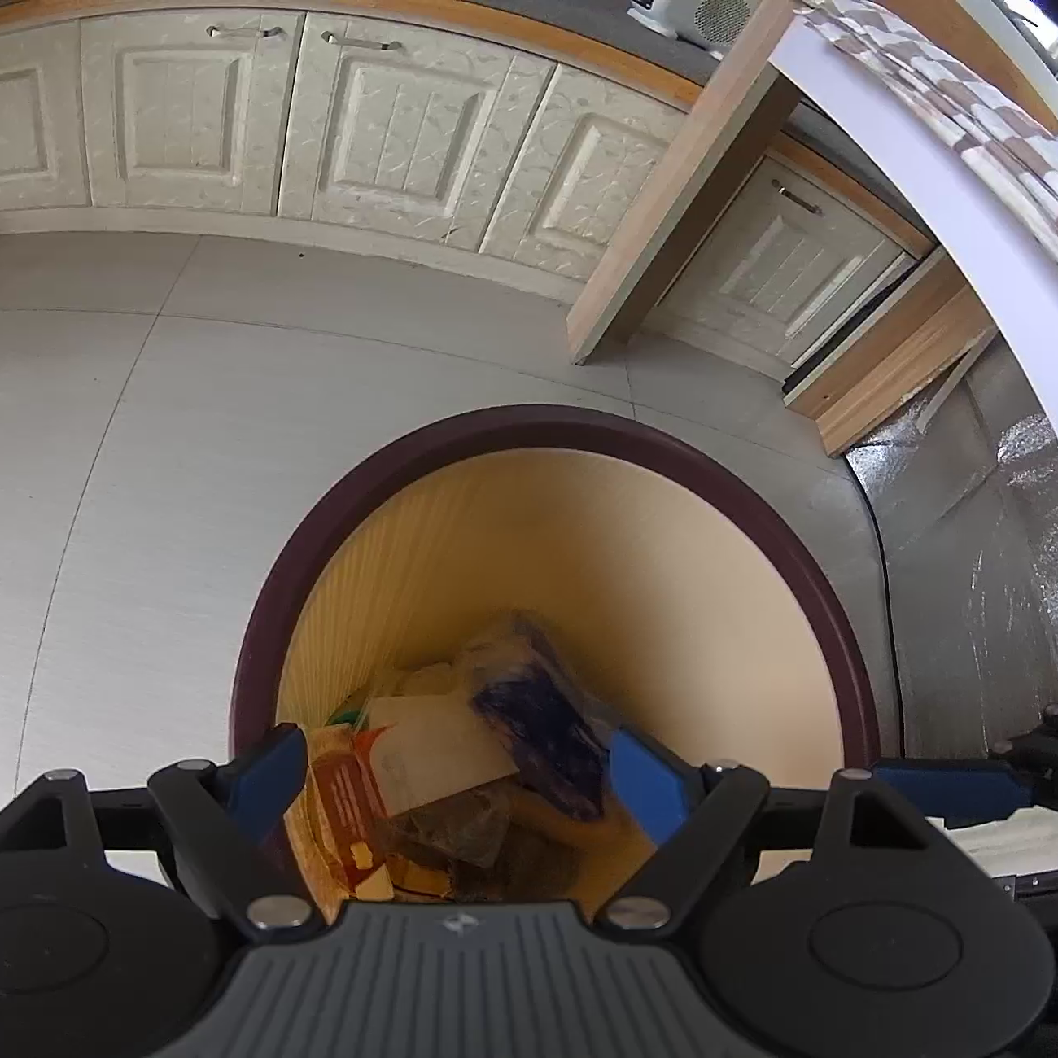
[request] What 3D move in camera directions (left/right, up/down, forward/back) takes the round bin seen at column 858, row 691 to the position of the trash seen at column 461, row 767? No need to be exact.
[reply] 0.17 meters left, then 0.06 meters down, then 0.14 meters forward.
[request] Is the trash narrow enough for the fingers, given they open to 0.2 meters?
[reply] Yes.
